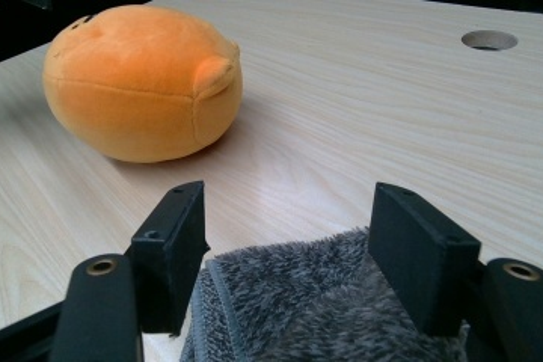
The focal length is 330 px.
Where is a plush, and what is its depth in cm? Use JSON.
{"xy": [144, 79], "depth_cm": 20.0}
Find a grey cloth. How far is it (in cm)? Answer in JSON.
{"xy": [294, 302], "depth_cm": 14.6}
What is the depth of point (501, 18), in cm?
36.4
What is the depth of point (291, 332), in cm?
11.3
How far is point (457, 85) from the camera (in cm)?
28.6
